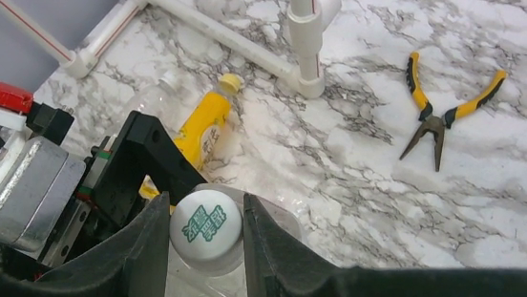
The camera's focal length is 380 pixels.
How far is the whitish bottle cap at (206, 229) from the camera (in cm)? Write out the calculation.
True size ≈ 2.8 cm
Edges: (206, 189), (206, 263)
Size in pixels = 263 - 189 = 74 px
Distance from the camera = focal length * true size / size in pixels = 380 * 2.8 / 74 = 14.4 cm
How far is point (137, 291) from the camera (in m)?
0.084
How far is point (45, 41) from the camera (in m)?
0.571
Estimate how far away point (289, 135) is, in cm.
51.9
